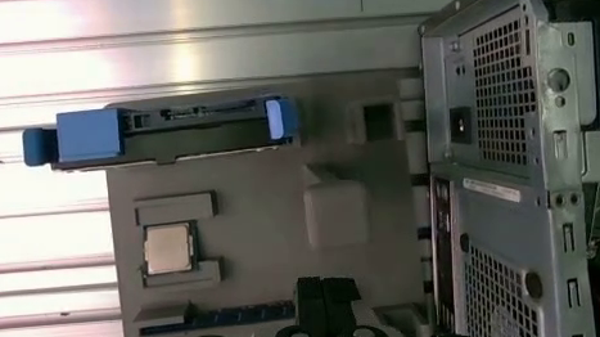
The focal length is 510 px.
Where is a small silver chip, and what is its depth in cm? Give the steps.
Position in the image: (168, 243)
Edges: (143, 251), (192, 246)
Span in pixels = sqrt((192 - 143)^2 + (251 - 246)^2) = 49 px
True span ≈ 3.4 cm
Depth = focal length * true span / span in pixels = 510 * 3.4 / 49 = 35.4 cm
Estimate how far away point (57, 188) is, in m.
0.37
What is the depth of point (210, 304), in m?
0.36
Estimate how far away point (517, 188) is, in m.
0.23
